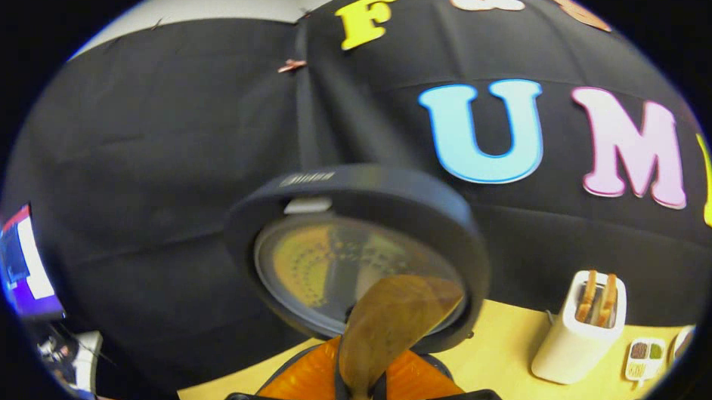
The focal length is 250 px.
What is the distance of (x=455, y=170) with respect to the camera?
0.575 metres

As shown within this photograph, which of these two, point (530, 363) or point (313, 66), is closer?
point (530, 363)

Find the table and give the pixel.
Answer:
(515, 398)

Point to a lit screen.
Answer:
[24, 262]

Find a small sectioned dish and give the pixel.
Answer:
(644, 356)

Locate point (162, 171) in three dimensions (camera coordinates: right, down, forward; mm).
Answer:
(-672, -141, 639)

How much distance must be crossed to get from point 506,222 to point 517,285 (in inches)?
8.98

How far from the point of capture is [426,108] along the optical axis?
1.856 feet

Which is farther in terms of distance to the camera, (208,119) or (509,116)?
(208,119)

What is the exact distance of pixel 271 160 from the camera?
2.627 feet

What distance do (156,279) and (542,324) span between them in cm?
124.7

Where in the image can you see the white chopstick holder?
(580, 337)

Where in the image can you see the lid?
(357, 254)

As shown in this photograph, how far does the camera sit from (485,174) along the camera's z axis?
542mm

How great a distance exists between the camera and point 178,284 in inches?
28.02

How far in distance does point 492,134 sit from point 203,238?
1.090m

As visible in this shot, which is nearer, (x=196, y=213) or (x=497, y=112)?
(x=497, y=112)

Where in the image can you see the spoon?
(394, 322)

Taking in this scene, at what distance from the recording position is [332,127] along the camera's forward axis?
699mm

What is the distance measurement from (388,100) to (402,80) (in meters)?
0.079

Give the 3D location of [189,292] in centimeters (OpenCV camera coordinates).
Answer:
(-68.1, 39.6, 73.9)

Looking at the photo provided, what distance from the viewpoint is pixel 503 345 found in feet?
1.171

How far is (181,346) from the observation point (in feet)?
1.988
